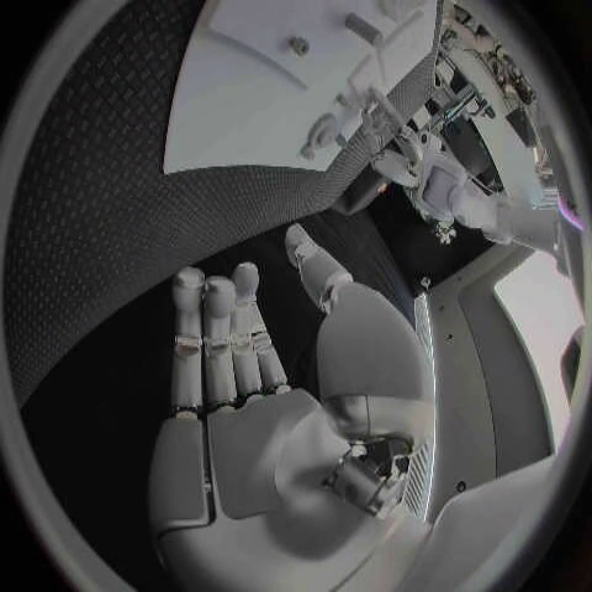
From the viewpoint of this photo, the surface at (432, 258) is two hundred six centimetres away.
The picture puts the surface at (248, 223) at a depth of thirty-three centimetres.
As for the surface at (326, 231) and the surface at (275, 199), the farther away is the surface at (326, 231).
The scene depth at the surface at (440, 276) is two hundred fourteen centimetres.
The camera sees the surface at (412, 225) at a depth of one hundred ninety-four centimetres.
